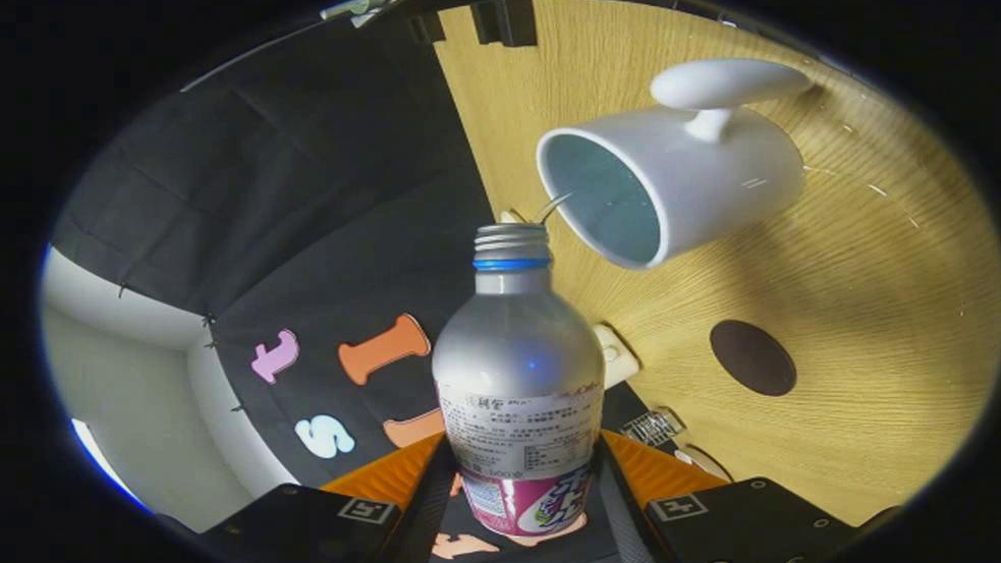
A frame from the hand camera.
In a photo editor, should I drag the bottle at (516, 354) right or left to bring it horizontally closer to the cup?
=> right
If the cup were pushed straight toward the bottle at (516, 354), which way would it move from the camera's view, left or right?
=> left
